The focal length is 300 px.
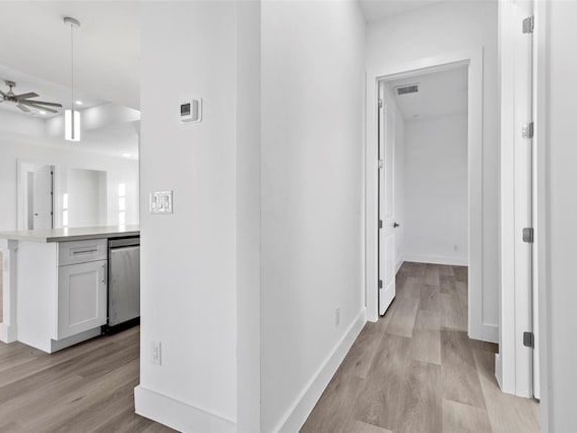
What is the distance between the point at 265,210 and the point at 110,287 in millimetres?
2173

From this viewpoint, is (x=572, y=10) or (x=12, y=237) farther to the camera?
(x=12, y=237)

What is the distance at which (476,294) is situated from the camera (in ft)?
8.35

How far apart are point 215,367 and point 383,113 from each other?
2744mm

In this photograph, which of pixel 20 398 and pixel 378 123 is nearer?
pixel 20 398

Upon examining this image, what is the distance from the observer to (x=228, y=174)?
4.51 feet

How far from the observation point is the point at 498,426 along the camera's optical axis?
1491 mm

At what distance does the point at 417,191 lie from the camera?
19.9ft

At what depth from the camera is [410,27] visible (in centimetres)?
277

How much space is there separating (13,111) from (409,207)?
8.83 metres

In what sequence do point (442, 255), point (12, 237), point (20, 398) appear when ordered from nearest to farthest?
point (20, 398) → point (12, 237) → point (442, 255)

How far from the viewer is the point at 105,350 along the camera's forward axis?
2389 mm

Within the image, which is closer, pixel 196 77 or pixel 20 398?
pixel 196 77

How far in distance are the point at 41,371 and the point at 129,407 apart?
918 millimetres

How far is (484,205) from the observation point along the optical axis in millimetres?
2515

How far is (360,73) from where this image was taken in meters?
2.78

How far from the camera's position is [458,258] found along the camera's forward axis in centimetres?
558

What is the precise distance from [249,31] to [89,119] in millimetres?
6713

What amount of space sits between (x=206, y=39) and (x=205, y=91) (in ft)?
0.81

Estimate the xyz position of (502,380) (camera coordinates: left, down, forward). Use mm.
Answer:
(-1267, 972, 1763)

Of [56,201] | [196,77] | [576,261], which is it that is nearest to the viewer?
[576,261]

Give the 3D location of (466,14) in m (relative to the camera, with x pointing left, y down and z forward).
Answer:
(-1.54, -1.73, 2.57)

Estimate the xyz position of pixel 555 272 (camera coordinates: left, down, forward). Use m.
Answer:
(-0.51, 0.11, 0.57)
